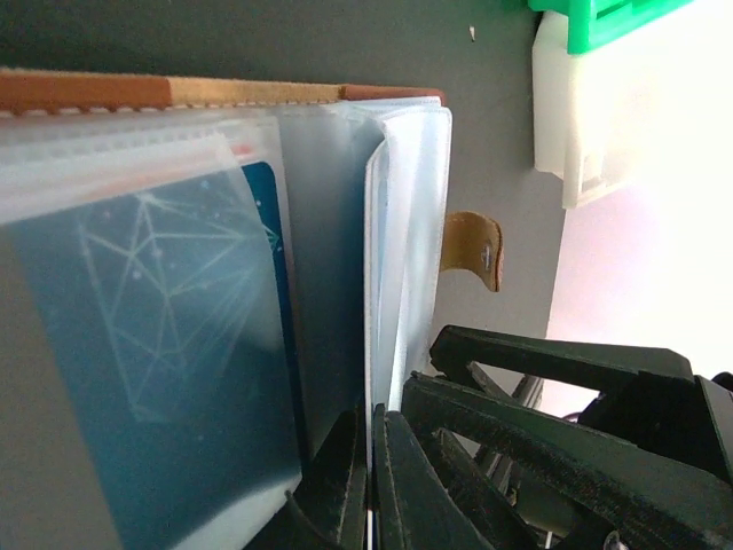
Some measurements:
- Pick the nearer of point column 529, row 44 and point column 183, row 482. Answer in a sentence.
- That would be point column 183, row 482.
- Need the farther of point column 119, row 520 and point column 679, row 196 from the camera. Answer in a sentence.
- That would be point column 679, row 196.
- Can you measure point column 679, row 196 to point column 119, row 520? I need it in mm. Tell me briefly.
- ~720 millimeters
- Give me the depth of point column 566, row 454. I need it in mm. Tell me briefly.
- 105 millimeters.
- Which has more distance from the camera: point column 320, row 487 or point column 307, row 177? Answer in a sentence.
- I think point column 307, row 177.
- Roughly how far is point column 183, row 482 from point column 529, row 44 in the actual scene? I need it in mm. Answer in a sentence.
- The distance is about 270 millimeters.
